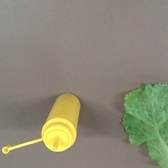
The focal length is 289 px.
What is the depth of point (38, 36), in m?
0.504
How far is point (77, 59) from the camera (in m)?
0.509
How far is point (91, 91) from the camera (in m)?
0.519
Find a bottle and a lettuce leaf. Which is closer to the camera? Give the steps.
Bottle: at (62, 123), depth: about 38.1 cm
Lettuce leaf: at (156, 117), depth: about 50.3 cm
Comparison: 38.1 < 50.3
Closer to the camera: bottle
